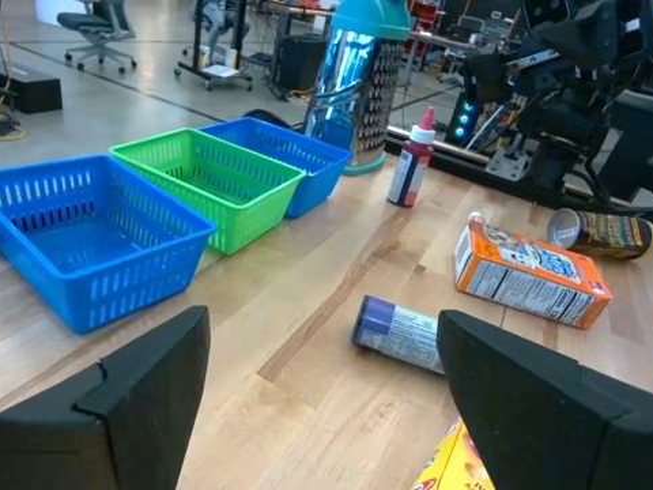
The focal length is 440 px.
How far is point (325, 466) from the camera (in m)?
0.280
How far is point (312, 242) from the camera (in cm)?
48.9
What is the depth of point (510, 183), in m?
0.717
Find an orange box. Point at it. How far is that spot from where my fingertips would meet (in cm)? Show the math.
Where the fingertips would meet: at (326, 325), depth ~ 11.0 cm
Orange box: at (516, 271), depth ~ 42.8 cm
Forward = object depth - fingertip depth = 42.8 - 11.0 = 31.8 cm
Right of the fingertips ~ 21.5 cm
Down from the fingertips ~ 0.3 cm
Total distance = sqrt(forward**2 + right**2 + down**2) = sqrt(31.8**2 + 21.5**2 + 0.3**2) = 38.4 cm
